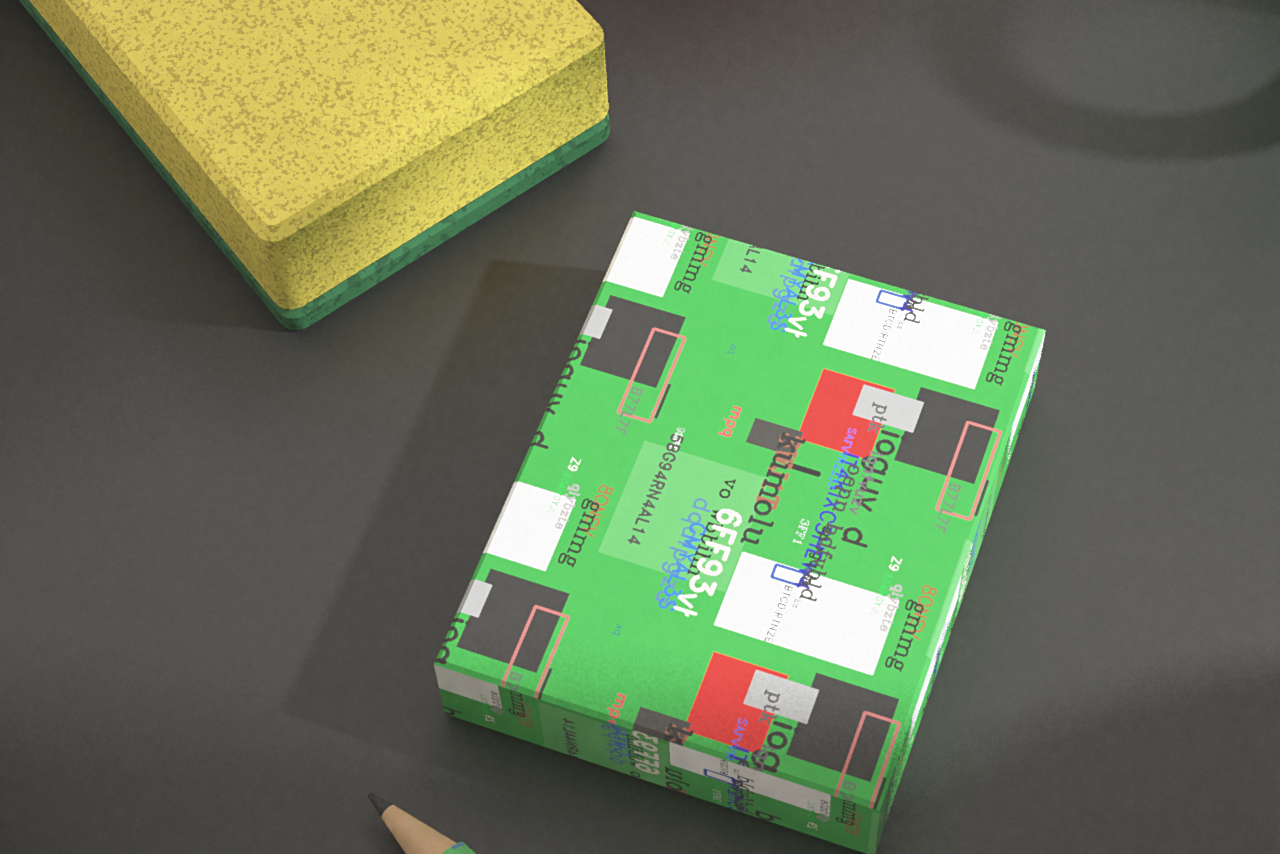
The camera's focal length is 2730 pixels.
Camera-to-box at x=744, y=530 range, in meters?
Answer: 0.446 m
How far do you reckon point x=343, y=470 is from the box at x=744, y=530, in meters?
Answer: 0.077 m
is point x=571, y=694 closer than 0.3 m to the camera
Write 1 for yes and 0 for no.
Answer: 0
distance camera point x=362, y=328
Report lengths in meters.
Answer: 0.492 m
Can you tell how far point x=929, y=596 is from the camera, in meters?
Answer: 0.439 m
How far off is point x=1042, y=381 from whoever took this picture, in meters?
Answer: 0.483 m
